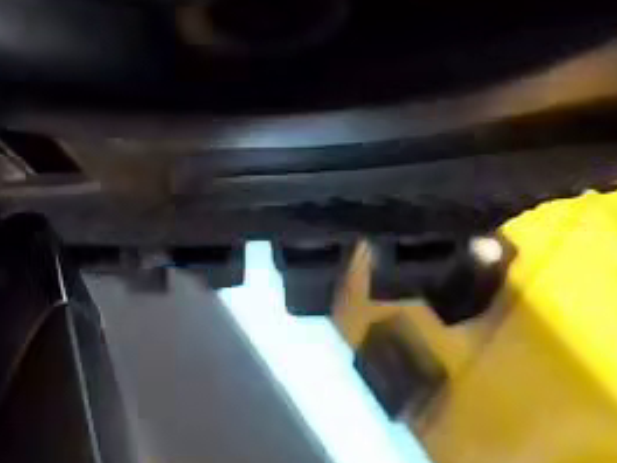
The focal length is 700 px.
### Point <36, 405> nearer to the lens than point <536, 188>? Write 1 for yes and 0 for no.
1

### Depth to point <604, 164>, please. Reply in plain English.
From the viewpoint of this photo, point <604, 164> is 8.1 cm away.

### depth of point <403, 108>
Reply in plain English.
From where the picture was taken, point <403, 108> is about 6.6 cm away.

### So how far away from us is point <225, 178> in this picture? Reply in plain English.
The camera is separated from point <225, 178> by 7.3 cm.

### Tell me the distance between the camera and point <40, 300>. Reply in plain English.
The image puts point <40, 300> at a depth of 6.5 cm.

### Find the distance between point <251, 153> and the camera. Reply in plain English.
Point <251, 153> lies at roughly 6.9 cm from the camera.

